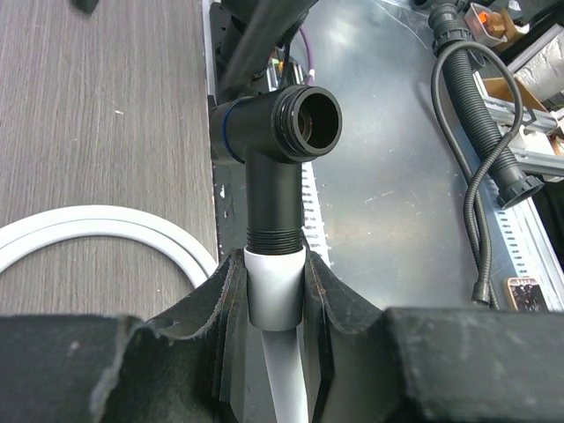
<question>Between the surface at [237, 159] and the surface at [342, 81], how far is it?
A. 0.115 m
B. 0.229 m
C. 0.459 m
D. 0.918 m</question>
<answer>C.</answer>
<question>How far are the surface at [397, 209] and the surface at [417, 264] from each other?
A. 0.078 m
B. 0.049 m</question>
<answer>A.</answer>
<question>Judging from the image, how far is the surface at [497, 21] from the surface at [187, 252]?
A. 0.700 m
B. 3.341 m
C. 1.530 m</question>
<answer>B.</answer>
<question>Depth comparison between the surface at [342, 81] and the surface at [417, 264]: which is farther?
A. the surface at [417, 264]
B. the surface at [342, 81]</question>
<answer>B.</answer>
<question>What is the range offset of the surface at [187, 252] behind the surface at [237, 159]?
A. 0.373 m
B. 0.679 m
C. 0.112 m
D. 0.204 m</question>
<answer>D.</answer>
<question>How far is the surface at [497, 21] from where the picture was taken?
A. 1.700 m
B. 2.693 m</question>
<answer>B.</answer>
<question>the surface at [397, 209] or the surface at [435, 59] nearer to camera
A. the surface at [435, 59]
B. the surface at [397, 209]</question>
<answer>B.</answer>
